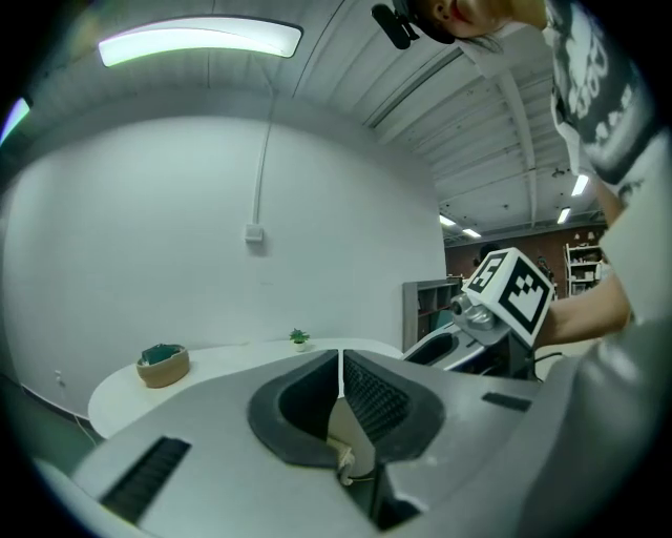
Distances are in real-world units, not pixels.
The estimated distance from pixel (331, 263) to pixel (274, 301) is 406mm.
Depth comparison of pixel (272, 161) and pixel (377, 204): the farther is pixel (377, 204).
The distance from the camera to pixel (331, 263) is 986mm.
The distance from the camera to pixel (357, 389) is 85mm.
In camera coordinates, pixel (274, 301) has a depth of 815mm.
